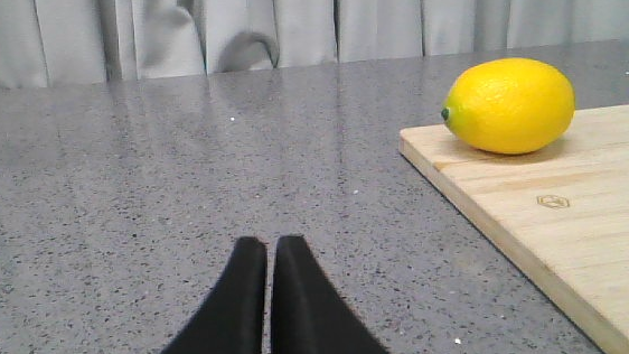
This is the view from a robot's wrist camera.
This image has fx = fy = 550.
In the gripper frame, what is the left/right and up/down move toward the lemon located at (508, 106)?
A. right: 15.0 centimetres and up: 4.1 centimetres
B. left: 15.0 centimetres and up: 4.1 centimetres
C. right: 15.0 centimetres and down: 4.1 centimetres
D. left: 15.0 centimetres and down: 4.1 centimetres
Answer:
C.
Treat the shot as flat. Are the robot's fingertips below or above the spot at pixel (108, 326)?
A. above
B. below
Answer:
A.
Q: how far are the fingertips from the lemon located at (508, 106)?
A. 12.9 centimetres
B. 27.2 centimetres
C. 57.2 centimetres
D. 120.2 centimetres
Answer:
B.
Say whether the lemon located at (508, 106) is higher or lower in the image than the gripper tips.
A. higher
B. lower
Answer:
A.
